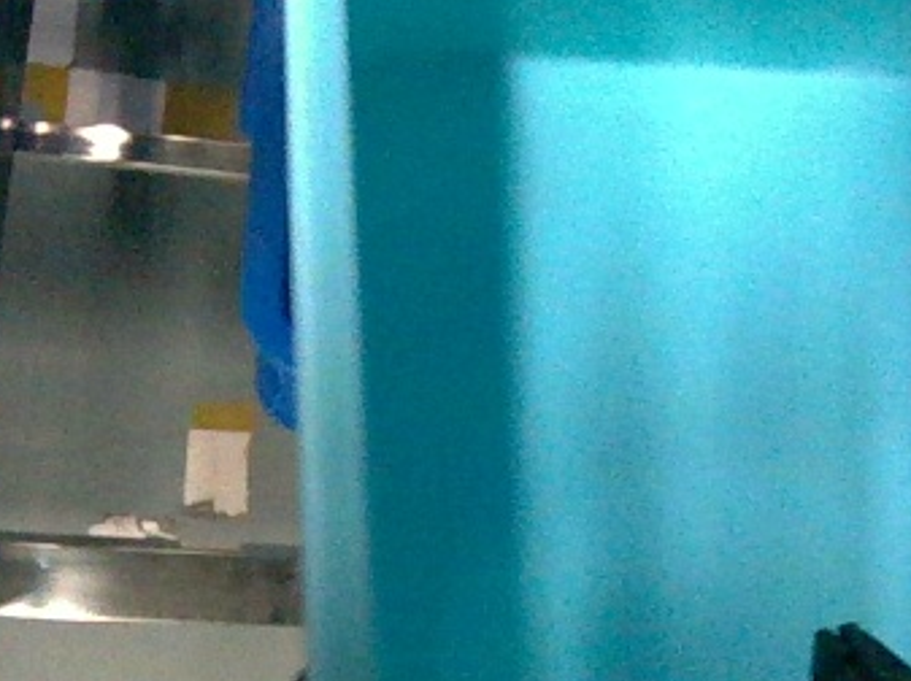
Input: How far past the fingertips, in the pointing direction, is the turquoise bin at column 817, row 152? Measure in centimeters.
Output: 10.5 centimeters from the fingertips.
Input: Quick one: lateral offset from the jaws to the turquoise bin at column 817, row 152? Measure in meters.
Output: Roughly 0.046 meters right.
